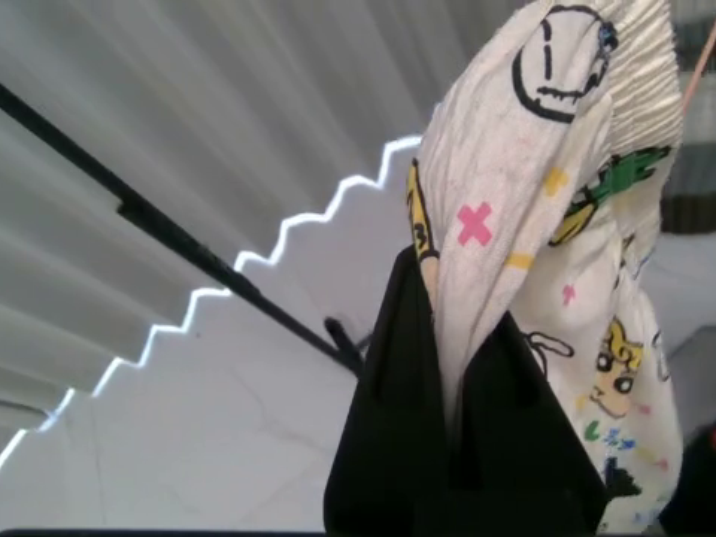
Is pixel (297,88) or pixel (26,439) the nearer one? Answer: pixel (297,88)
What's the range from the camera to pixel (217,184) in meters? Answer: 1.38 m
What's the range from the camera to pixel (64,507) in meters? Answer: 1.41 m
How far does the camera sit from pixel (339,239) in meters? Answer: 1.49 m
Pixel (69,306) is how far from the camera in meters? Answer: 1.39 m
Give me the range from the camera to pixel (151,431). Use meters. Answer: 1.42 m
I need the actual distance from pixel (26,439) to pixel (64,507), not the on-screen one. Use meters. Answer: 0.34 m
